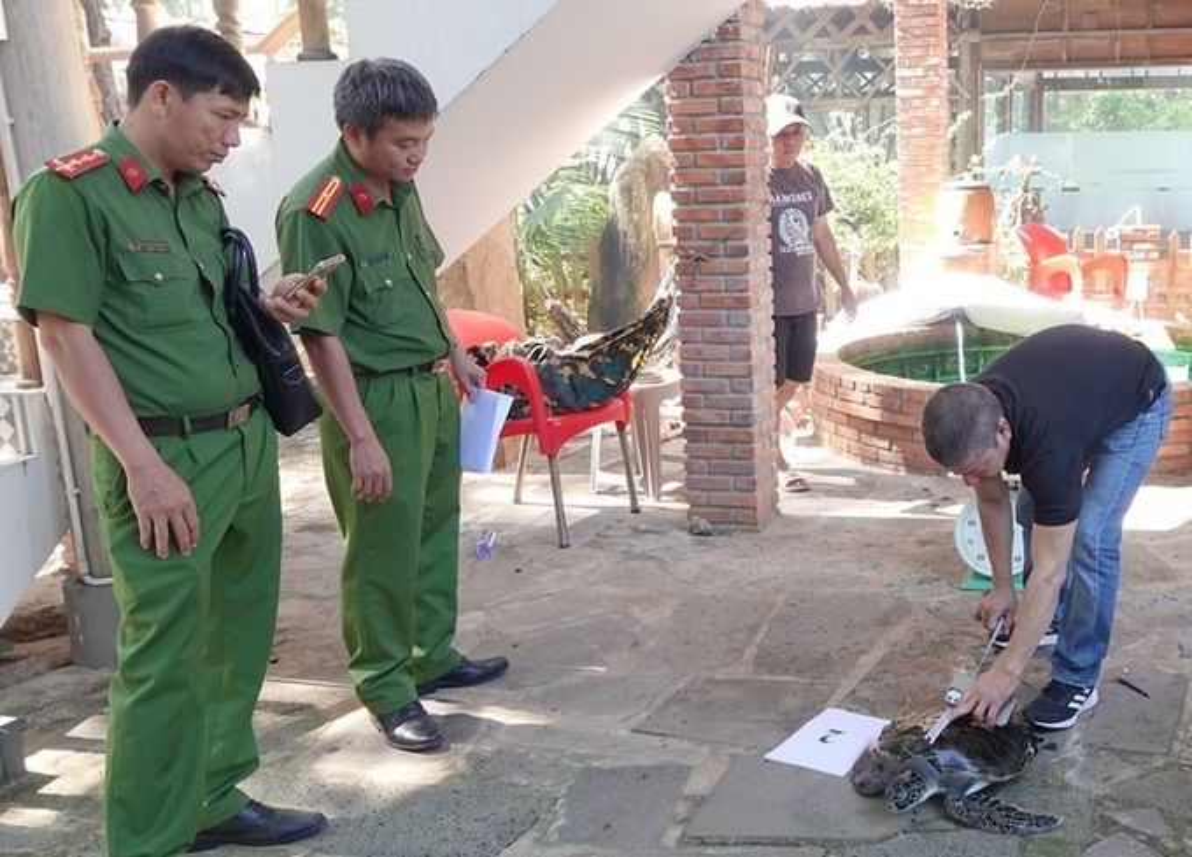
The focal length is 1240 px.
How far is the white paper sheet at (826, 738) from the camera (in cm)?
339.5
